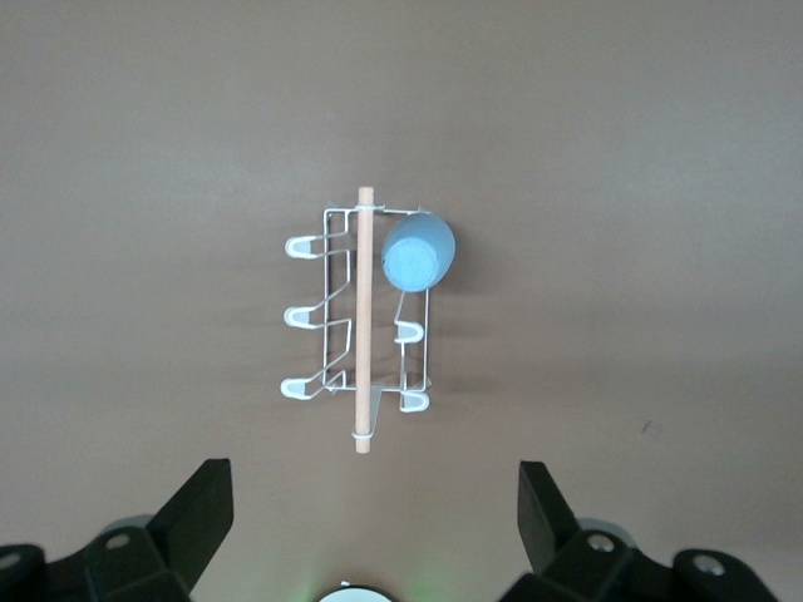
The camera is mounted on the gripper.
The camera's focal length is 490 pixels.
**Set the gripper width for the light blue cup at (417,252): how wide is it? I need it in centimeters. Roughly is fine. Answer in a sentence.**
The physical width of the light blue cup at (417,252) comes out to 7 cm.

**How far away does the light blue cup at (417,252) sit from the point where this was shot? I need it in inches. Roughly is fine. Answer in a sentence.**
The range from the camera to the light blue cup at (417,252) is 18 in.

